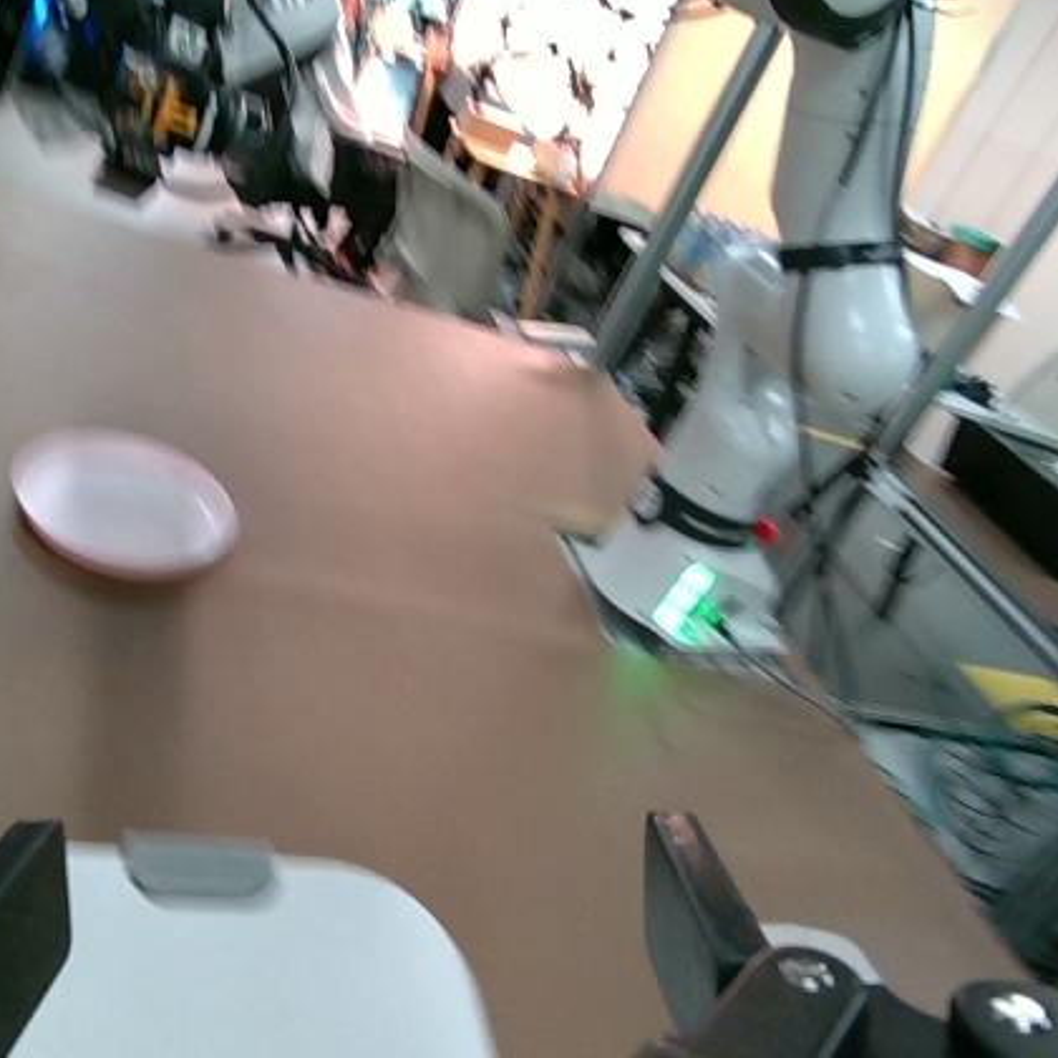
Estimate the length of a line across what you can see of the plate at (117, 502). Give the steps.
Actual size ≈ 18.6 cm
Edges: (21, 503), (233, 503)
Apparent size = 233 - 21 = 212 px
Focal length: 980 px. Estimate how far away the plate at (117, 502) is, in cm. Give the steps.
Distance = focal length · actual size / apparent size = 980 · 18.6 / 212 = 86.0 cm
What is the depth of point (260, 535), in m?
0.919
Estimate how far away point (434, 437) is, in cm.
124.6
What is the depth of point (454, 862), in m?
0.674
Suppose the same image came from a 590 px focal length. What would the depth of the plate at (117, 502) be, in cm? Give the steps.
Distance = focal length · actual size / apparent size = 590 · 18.6 / 212 = 51.8 cm
